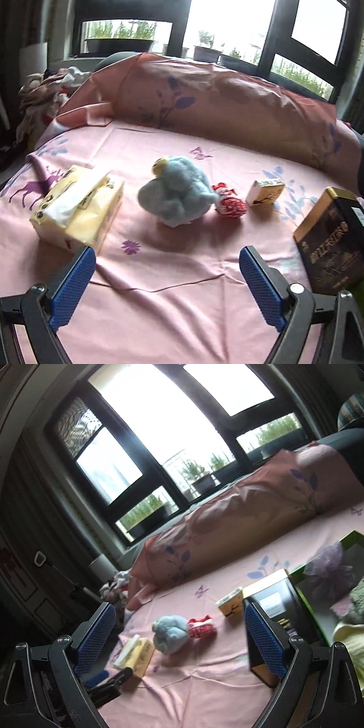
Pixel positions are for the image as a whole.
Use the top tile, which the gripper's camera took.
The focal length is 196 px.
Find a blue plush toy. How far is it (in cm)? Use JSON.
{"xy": [176, 190], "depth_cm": 26.1}
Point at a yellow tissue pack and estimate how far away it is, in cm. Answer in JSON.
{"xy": [80, 209], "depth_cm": 21.6}
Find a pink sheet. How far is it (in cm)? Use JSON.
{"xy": [168, 304], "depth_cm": 20.0}
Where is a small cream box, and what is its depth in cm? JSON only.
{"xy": [264, 192], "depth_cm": 32.4}
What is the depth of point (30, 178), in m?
0.29
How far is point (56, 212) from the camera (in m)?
0.19
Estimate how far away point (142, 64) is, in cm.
49.0
